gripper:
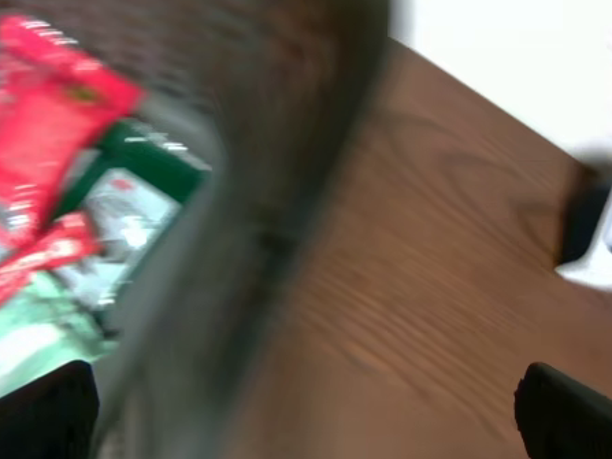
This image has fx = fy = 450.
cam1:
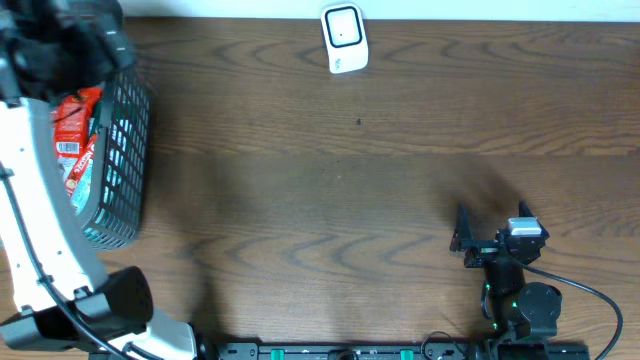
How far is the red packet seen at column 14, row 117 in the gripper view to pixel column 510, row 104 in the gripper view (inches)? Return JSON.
{"value_in": 19.0}
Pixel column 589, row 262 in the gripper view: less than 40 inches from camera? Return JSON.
{"value": true}
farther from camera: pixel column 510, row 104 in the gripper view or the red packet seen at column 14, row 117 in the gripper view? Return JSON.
{"value": "pixel column 510, row 104 in the gripper view"}
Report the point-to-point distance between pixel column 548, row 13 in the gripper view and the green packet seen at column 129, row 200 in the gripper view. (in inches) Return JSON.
{"value_in": 15.3}
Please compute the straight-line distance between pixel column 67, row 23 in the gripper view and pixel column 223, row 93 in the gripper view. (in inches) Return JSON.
{"value_in": 5.4}
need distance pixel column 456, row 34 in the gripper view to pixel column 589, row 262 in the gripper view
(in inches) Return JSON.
{"value_in": 10.9}
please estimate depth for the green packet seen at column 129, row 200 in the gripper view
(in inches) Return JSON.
{"value_in": 14.8}
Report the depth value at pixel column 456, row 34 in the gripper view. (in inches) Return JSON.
{"value_in": 17.2}
